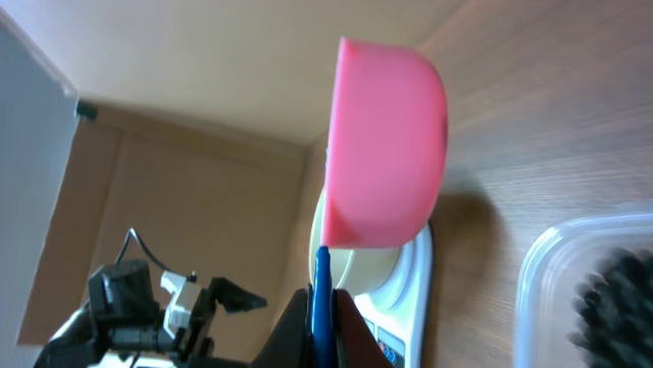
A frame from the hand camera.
camera proximity pixel x=191, y=36 vs pixel x=408, y=326: pixel x=408, y=326
depth diff pixel x=154, y=336 - pixel x=394, y=320 (centimeters): 6.3
real distance pixel x=169, y=86 to pixel x=354, y=208 (centimeters): 90.9
